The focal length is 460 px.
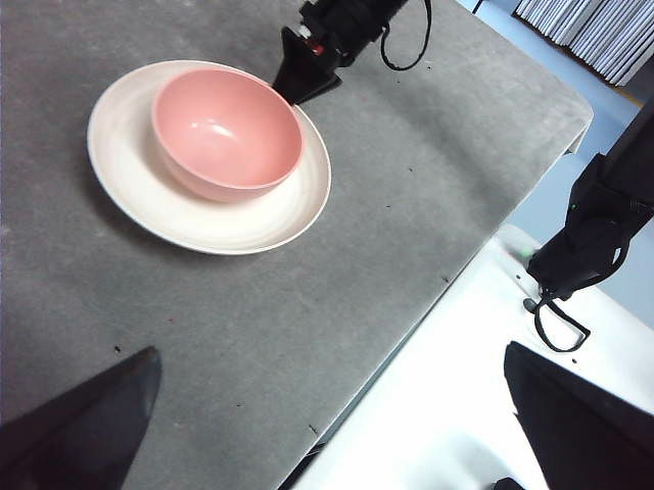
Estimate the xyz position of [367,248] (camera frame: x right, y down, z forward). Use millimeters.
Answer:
(34, 3, 490)

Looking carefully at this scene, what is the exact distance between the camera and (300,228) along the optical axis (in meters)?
0.444

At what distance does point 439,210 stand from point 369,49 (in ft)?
1.036

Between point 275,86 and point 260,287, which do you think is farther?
point 275,86

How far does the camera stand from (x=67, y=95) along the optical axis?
0.472 m

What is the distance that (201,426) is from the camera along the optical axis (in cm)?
33.7

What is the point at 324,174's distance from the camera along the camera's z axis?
0.501 meters

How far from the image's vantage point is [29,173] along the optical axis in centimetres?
40.7

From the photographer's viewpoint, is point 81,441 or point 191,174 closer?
point 81,441

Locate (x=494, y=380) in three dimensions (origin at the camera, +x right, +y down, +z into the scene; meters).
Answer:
(0.153, 0.129, 0.447)

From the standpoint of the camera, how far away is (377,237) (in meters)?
0.504

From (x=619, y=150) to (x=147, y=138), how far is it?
1.445 feet

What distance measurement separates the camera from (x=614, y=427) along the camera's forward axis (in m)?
0.079

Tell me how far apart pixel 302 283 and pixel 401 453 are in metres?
0.168

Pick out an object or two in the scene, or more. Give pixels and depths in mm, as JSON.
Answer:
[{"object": "plate", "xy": [134, 168], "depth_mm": 420}]

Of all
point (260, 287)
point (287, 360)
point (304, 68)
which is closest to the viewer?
point (287, 360)

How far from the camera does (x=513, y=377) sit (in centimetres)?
11.5

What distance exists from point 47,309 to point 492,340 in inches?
15.62
